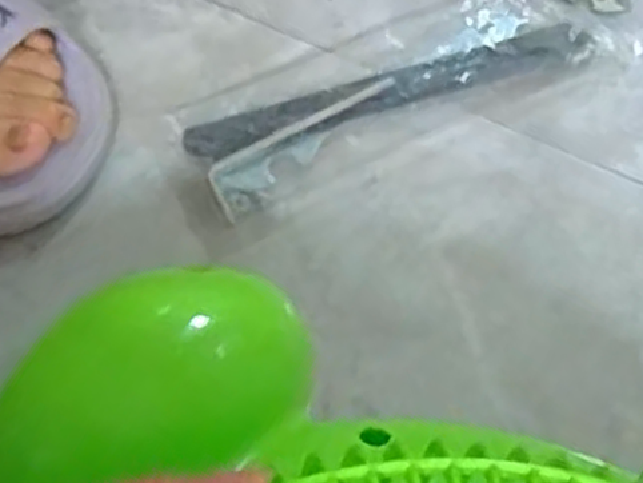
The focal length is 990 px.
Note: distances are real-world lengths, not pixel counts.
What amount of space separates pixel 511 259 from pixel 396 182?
64mm

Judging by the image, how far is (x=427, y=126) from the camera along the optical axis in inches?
17.93

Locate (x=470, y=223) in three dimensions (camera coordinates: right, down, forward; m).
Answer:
(0.064, -0.008, 0.426)

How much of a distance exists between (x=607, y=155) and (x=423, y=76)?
91 mm

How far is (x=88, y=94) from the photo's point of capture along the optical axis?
0.461m

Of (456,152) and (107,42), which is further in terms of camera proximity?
(107,42)

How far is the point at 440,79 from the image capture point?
461 millimetres

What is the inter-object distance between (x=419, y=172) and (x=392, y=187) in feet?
0.047

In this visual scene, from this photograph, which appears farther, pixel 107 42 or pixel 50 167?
pixel 107 42

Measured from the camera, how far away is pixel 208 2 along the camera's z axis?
507 millimetres

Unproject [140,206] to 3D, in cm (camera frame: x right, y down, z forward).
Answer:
(-8.2, -1.6, 45.0)

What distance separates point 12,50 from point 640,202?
29.3 cm

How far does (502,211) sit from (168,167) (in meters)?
0.155

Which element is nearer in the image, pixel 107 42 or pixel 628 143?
pixel 628 143

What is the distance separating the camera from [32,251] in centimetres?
44.0

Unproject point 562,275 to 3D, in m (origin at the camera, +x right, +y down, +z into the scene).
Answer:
(0.100, 0.014, 0.410)

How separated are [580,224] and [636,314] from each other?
0.149 feet

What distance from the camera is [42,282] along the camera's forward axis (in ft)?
1.432

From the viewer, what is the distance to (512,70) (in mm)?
465

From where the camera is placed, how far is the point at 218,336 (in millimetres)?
322

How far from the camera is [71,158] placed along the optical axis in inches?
17.46
